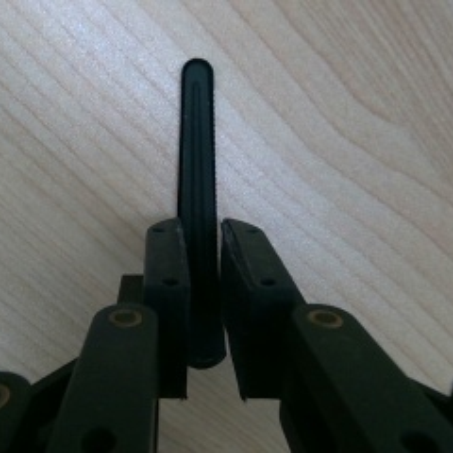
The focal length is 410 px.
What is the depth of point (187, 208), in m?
0.100
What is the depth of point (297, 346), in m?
0.067
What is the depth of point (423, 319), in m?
0.122
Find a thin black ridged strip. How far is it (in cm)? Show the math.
Position in the image: (199, 170)
Edge pixels: (192, 59), (204, 366)
Size in the image = √((204 − 192)² + (366 − 59)²) = 307 px
Physical size ≈ 7.8 cm
Depth = focal length × physical size / size in the image = 410 × 7.8 / 307 = 10.4 cm
